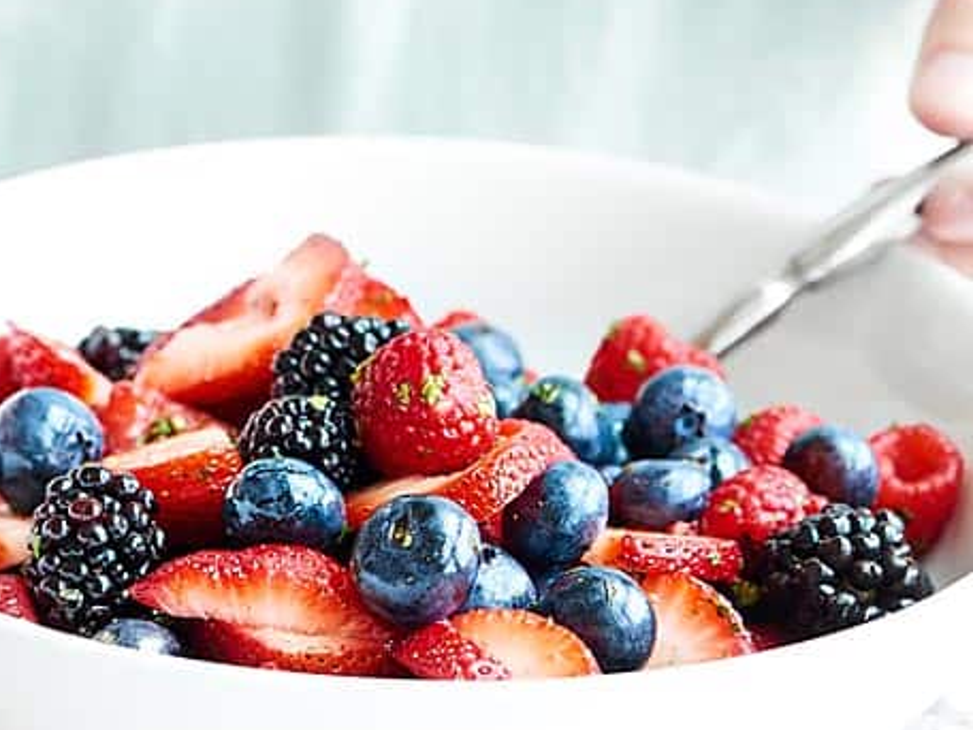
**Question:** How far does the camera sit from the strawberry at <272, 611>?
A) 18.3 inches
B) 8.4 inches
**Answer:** A

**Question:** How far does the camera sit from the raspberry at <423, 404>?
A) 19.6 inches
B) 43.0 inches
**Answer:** A

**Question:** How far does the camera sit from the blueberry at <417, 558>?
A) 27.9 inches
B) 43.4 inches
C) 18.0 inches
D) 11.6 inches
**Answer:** C

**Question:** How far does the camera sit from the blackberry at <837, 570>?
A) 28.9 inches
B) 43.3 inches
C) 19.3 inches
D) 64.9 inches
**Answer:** C

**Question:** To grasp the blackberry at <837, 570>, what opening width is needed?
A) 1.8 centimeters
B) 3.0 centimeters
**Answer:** A

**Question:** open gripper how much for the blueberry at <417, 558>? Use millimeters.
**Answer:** 18 millimeters

